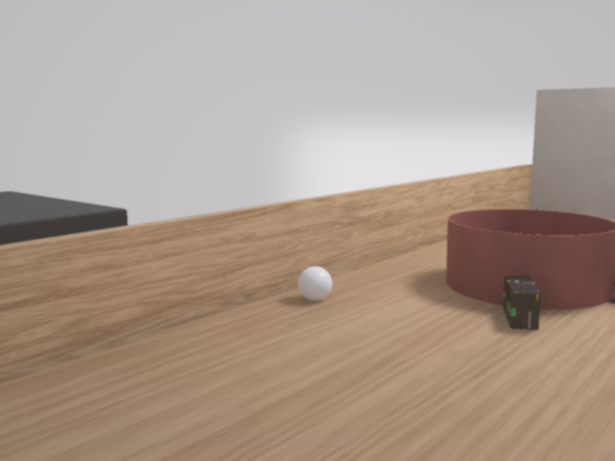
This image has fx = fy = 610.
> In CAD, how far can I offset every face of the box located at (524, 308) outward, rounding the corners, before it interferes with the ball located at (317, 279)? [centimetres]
about 23.8 cm
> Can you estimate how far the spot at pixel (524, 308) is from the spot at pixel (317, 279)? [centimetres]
about 27.6 cm
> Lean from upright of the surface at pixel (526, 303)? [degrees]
about 0 degrees
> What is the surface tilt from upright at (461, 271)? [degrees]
about 1 degree
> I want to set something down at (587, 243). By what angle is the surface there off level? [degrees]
about 90 degrees
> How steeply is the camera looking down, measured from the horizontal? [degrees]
about 10 degrees
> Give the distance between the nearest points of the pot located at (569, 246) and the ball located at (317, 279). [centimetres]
about 19.2 cm
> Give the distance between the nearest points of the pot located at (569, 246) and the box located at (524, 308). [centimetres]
about 0.5 cm
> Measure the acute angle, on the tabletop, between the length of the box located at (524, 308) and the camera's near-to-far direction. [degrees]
about 12 degrees
